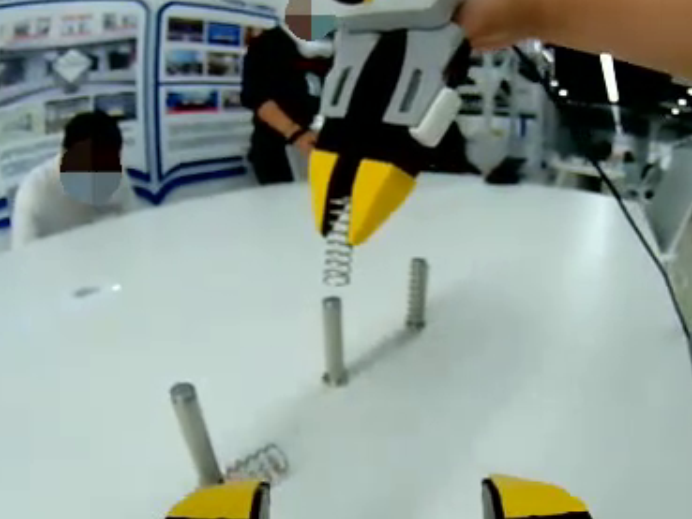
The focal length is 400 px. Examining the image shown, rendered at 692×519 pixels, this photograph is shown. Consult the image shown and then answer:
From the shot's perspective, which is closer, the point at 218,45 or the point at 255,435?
the point at 255,435

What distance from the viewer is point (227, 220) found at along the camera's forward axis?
79.1cm

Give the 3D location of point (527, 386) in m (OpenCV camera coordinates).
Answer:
(0.121, 0.084, 0.236)

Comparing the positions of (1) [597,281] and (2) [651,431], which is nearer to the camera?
(2) [651,431]

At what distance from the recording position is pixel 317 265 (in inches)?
19.35

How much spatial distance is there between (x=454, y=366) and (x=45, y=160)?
84.88 inches

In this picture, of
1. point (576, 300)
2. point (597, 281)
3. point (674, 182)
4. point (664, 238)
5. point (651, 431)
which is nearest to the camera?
point (651, 431)

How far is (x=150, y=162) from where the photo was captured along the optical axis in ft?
6.774

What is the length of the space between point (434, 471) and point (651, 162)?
5301 millimetres

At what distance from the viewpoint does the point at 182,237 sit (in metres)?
0.661

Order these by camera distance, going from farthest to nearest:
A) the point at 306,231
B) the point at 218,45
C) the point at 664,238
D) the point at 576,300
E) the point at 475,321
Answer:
1. the point at 218,45
2. the point at 664,238
3. the point at 306,231
4. the point at 576,300
5. the point at 475,321

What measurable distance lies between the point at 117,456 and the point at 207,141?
7.983 ft

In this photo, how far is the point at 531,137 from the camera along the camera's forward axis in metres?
2.570

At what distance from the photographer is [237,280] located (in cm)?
44.4

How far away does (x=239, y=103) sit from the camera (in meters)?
2.435

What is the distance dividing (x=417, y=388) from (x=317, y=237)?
40.5 cm

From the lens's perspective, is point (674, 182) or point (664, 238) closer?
point (664, 238)

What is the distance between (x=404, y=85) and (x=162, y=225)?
2.362 feet

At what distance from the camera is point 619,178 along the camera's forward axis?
12.920 feet

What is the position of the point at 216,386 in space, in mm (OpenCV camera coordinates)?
(-87, 83, 246)

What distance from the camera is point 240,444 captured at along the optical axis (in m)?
0.194

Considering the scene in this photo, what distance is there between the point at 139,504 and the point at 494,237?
24.12 inches

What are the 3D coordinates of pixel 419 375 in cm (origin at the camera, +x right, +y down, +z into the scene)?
(4.9, 7.8, 25.7)
